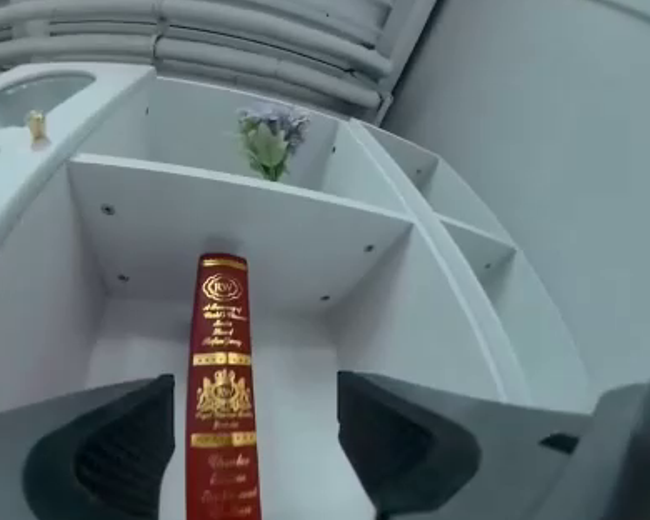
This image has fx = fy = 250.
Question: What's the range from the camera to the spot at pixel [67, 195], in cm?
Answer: About 14.7cm from the camera.

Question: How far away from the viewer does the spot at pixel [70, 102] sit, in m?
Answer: Close to 0.160m.

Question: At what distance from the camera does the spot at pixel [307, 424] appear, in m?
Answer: Roughly 0.334m.

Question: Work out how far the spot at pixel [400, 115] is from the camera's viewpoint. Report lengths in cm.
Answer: The camera is 122.4cm from the spot at pixel [400, 115].

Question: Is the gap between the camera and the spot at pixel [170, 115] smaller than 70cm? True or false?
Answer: True.

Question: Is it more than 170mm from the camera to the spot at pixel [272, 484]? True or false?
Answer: True.

